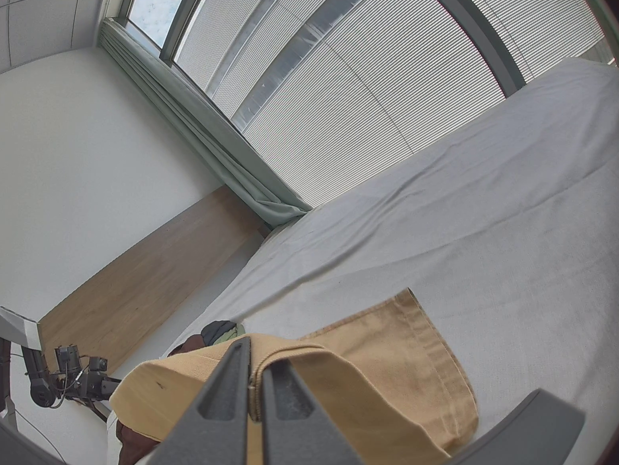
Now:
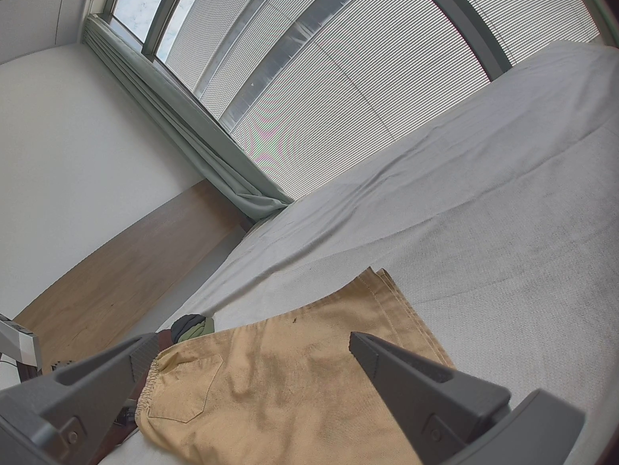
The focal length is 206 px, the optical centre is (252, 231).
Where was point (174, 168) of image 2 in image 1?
[194, 174]
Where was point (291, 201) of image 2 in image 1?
[309, 209]
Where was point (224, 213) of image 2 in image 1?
[243, 219]
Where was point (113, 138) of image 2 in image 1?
[133, 143]
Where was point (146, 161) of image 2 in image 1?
[167, 167]
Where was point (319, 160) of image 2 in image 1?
[338, 169]
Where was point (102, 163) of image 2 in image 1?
[124, 169]
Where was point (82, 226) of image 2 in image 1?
[106, 231]
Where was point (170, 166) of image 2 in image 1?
[191, 172]
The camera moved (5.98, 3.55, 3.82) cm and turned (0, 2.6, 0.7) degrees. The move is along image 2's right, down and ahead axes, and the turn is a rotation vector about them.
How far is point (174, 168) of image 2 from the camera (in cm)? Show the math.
Same point in image 1: (194, 174)
Lens distortion: small
Corrected for the turn = (194, 174) rotated by (0, -2.6, -0.7) degrees = (183, 174)
Parallax in x = 183 − 174 = 9 px, too small to triangulate
Depth by eye ≈ 129.6 cm
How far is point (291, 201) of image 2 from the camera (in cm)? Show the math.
Same point in image 1: (309, 209)
Lens distortion: small
Corrected for the turn = (309, 209) rotated by (0, -2.6, -0.7) degrees = (299, 209)
Parallax in x = 299 − 291 = 8 px, too small to triangulate
Depth by eye ≈ 121.7 cm
